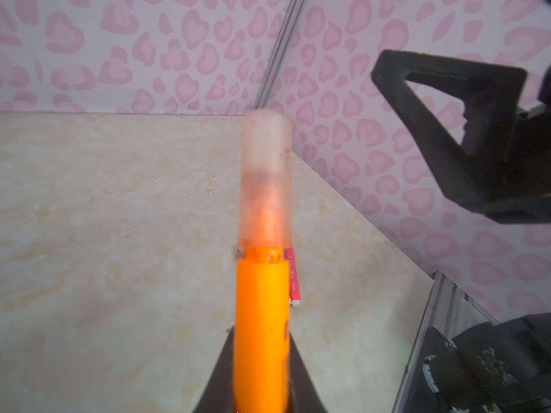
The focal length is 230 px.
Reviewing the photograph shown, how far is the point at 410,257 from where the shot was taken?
678 mm

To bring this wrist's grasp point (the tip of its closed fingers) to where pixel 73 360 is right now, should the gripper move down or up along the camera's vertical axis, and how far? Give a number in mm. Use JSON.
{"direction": "down", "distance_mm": 90}

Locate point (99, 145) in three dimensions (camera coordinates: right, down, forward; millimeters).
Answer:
(-334, -108, 412)

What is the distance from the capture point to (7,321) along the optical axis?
206 millimetres

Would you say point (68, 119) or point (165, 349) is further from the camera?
point (68, 119)

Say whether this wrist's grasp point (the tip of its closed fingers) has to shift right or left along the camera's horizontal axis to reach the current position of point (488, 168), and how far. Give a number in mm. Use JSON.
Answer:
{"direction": "right", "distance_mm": 111}

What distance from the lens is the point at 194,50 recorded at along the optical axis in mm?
571

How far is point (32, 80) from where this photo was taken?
1.284 feet

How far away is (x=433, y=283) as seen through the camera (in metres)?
0.585

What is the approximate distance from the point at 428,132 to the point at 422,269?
0.665 metres

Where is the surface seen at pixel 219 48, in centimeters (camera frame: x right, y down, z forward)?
(-15.4, -40.1, 61.6)

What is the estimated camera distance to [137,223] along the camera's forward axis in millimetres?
340

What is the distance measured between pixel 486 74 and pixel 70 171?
48.9 centimetres

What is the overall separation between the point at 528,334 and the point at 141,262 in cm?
48.3

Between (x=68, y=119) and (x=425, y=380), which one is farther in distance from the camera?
(x=68, y=119)

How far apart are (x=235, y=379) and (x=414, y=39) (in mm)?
726

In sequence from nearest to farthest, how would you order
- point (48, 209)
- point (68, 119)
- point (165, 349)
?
point (165, 349) → point (48, 209) → point (68, 119)

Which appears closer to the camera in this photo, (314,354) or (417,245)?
(314,354)

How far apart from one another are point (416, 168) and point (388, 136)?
0.105 metres

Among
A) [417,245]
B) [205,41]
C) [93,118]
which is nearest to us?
[93,118]

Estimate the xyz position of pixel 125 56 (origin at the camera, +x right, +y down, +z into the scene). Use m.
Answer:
(-0.325, -0.304, 0.476)

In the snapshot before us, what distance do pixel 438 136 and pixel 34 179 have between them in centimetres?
47.5

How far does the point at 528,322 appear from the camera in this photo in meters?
0.302

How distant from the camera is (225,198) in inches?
18.35

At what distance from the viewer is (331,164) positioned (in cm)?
75.7

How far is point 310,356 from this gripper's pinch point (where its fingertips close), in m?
0.277

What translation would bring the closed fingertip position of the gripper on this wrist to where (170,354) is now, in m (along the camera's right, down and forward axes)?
(-0.110, 0.104, 0.157)
